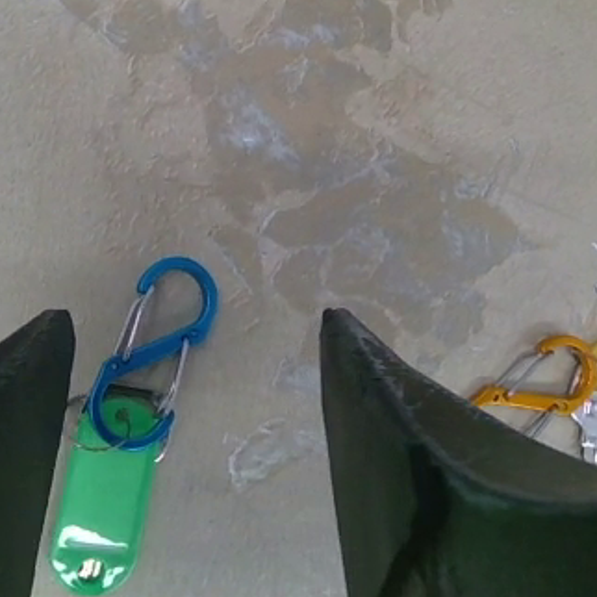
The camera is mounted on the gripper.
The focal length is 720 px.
Q1. Gripper tips nearest to the green tag at x=97, y=533 or the blue clip at x=158, y=332? Reply in plain English.
A1. The blue clip is closer.

